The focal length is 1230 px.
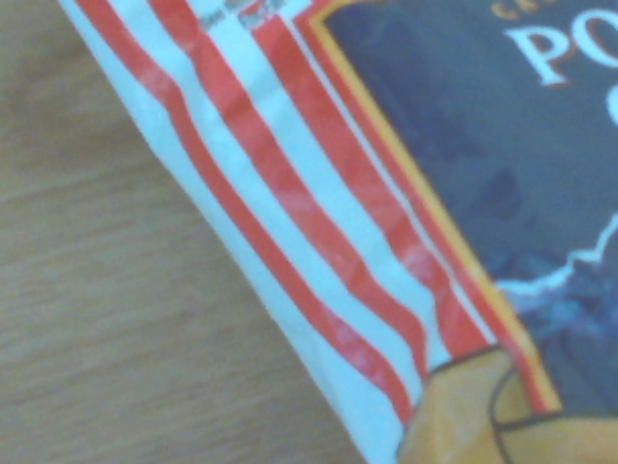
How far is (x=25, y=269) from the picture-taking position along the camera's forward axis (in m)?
0.186

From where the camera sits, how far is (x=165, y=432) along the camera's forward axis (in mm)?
185

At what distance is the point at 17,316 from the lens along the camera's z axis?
0.185 meters

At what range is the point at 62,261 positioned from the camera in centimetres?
18.6
